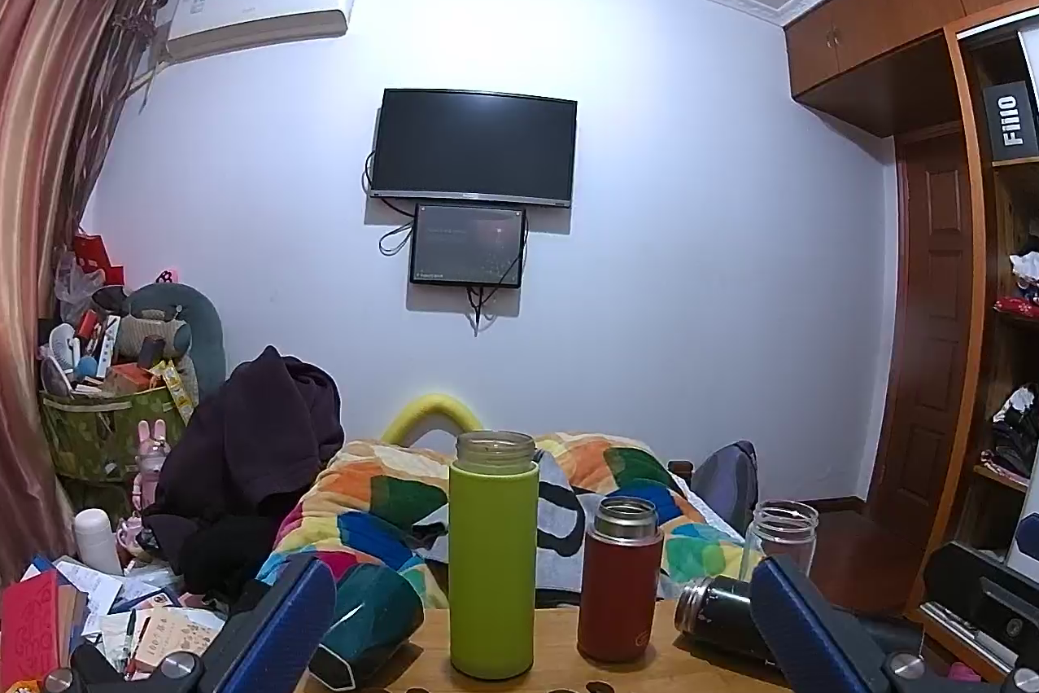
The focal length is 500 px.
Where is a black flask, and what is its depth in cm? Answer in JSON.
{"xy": [723, 617], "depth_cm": 35.5}
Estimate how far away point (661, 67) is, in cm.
169.8
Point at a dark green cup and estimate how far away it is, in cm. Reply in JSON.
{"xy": [367, 628], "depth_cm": 30.4}
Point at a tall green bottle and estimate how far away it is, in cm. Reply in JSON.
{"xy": [493, 559], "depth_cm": 32.4}
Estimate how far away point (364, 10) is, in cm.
143.7
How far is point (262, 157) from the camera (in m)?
1.516
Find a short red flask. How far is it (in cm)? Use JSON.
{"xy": [619, 581], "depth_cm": 35.2}
